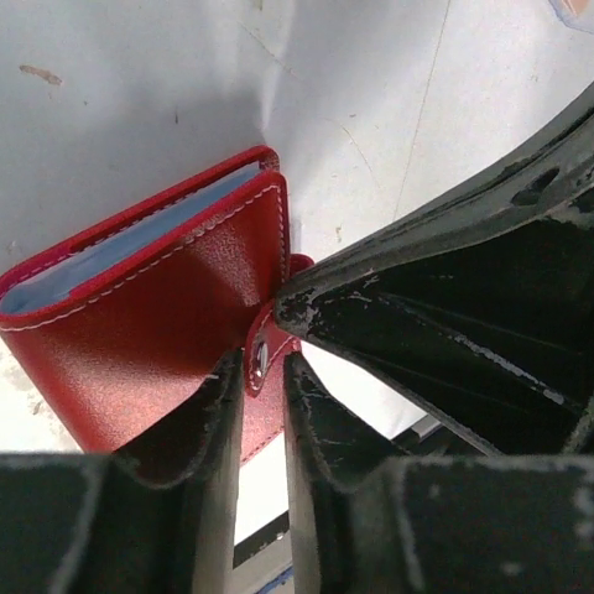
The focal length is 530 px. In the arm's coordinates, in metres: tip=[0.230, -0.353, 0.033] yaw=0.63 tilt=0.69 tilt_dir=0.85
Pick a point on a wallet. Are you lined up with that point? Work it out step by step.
Wallet: pixel (124, 308)
Spot straight below the gripper: (212, 318)
Gap right in the picture ≈ -0.030 m
Gap up in the picture ≈ 0.035 m
Picture right, in the arm's axes = (cos(yaw), sin(yaw)) = (cos(0.63), sin(0.63)) = (0.808, 0.589)
Picture up, in the arm's axes = (-sin(yaw), cos(yaw)) = (-0.589, 0.808)
Move = gap right × picture right + gap up × picture up = -0.030 × (0.808, 0.589) + 0.035 × (-0.589, 0.808) = (-0.045, 0.011) m
New position = tip + move = (0.230, -0.353) + (-0.045, 0.011) = (0.185, -0.342) m
Distance to move = √((-0.045)² + 0.011²) = 0.046 m
Lined up (within 0.02 m)? 0.046 ≥ 0.02, so no
